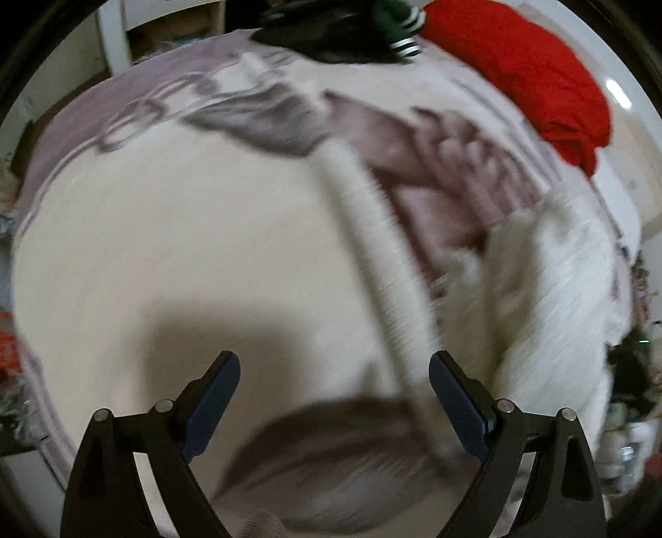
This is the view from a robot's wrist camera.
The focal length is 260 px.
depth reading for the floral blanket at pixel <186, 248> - 15.5 centimetres.
